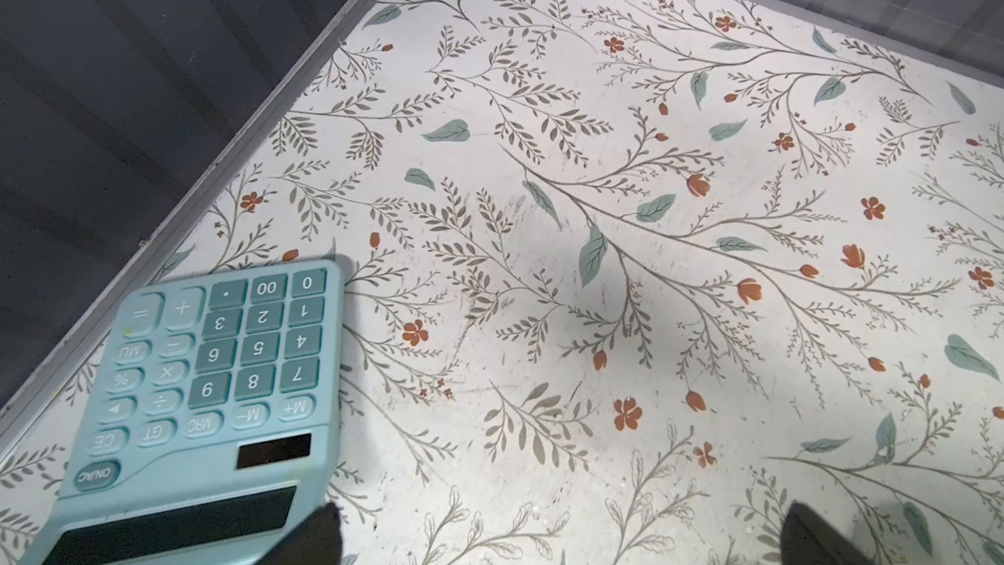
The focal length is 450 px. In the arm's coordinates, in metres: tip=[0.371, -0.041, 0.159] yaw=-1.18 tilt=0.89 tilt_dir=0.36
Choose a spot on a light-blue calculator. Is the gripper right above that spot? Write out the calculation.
Light-blue calculator: pixel (200, 417)
Going straight down, the gripper lands at: (544, 510)
Gap right in the image ~ -0.165 m
Gap up in the image ~ 0.040 m
Image right, in the arm's axes = (cos(yaw), sin(yaw)) = (cos(-1.18), sin(-1.18)) = (0.381, -0.925)
Image up, in the arm's axes = (-sin(yaw), cos(yaw)) = (0.925, 0.381)
Move = gap right * image right + gap up * image up = -0.165 * (0.381, -0.925) + 0.040 * (0.925, 0.381) = (-0.026, 0.168) m
Goal = tip + move = (0.371, -0.041) + (-0.026, 0.168) = (0.345, 0.127) m
Distance to move = sqrt((-0.026)**2 + 0.168**2) = 0.170 m
Lined up (within 0.02 m)? 0.170 >= 0.02, so no
